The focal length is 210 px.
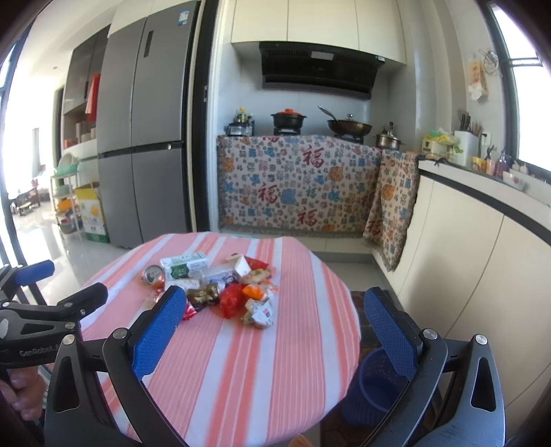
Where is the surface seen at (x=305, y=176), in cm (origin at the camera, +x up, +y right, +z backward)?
(27.8, 17.9, -114.7)

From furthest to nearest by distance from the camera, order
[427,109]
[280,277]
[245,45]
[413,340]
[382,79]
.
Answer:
[382,79]
[245,45]
[427,109]
[280,277]
[413,340]

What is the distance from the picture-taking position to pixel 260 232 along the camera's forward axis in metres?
1.314

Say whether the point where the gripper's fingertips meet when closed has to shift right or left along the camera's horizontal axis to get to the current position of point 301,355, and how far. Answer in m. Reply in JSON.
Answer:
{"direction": "right", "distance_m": 0.046}

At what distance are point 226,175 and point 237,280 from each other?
33.92 inches

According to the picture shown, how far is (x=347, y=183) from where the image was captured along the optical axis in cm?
113.7

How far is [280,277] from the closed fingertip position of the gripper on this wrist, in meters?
0.400

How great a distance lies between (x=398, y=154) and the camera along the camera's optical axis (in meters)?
0.949

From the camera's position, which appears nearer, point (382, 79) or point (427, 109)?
point (427, 109)

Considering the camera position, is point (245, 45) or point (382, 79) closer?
point (245, 45)

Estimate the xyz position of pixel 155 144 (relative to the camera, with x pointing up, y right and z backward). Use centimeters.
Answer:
(51.2, -72.8, -110.1)

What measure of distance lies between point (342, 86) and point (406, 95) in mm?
504

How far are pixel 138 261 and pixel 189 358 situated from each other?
0.369 metres

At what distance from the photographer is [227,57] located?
1028 mm

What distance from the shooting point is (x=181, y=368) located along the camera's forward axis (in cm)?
26.3

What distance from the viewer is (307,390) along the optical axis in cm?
24.6

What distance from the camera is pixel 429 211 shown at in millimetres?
721

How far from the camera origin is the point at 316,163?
1.113 meters

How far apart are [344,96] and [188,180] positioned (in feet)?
4.501

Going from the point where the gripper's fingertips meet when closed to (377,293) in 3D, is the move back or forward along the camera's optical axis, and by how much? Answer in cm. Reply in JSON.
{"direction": "back", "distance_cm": 3.3}

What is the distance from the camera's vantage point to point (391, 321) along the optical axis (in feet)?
0.254

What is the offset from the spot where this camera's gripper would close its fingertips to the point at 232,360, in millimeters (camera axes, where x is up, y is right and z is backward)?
(-183, -69, -165)

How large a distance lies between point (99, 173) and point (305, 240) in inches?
64.83

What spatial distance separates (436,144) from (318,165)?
75.7 centimetres

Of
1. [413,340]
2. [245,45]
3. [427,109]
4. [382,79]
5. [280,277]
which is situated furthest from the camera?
[382,79]

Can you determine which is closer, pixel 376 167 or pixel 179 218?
pixel 376 167

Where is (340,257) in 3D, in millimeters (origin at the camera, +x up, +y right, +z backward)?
(-206, 448, -1372)
